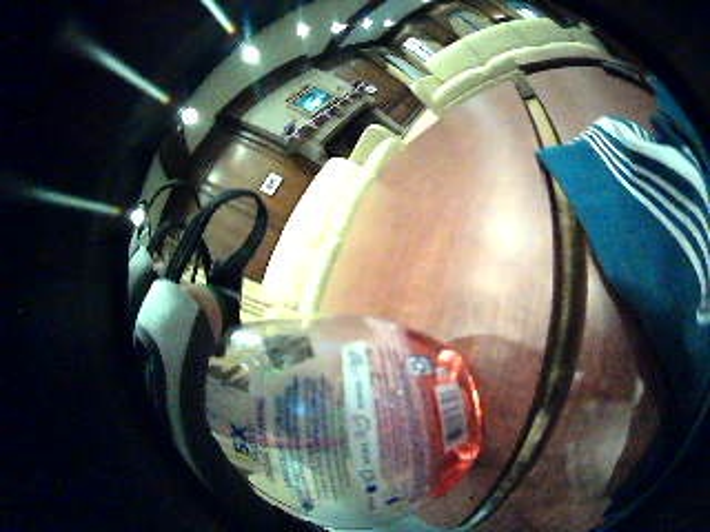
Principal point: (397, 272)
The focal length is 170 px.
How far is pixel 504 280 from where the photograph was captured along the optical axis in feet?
0.36

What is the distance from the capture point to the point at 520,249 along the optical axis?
0.344ft

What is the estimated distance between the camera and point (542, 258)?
0.289 feet

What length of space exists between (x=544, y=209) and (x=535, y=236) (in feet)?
0.07

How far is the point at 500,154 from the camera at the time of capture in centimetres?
13.9

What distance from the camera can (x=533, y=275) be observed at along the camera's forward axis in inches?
3.59

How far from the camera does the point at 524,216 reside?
0.11m

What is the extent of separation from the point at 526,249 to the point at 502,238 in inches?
0.96

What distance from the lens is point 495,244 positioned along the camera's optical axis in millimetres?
125

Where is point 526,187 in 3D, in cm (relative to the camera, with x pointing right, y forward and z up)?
(10.9, 10.7, 7.2)

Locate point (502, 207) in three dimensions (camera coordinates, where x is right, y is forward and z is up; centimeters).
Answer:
(9.3, 12.7, 5.8)

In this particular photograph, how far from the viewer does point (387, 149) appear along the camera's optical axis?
1.22 m

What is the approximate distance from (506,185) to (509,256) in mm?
73

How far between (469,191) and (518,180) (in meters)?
0.06

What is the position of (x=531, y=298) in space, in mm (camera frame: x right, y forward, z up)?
(87, 89, -17)

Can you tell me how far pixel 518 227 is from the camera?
0.362ft

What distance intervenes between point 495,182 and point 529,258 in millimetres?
90

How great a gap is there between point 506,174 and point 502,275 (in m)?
0.10
